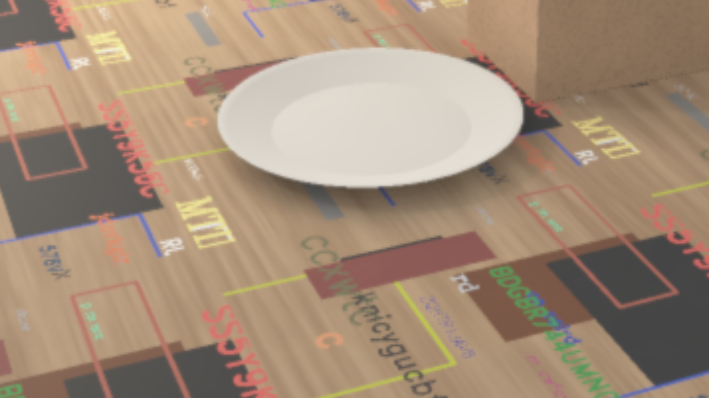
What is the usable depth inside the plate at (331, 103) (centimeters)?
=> 1.0
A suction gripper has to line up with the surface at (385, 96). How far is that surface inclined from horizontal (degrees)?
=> 0
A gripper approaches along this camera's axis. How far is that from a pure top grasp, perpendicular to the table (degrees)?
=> 60
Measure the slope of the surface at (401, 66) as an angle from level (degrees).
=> 20
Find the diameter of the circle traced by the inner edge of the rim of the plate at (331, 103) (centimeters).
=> 16.0
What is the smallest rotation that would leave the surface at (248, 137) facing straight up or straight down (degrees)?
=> 20
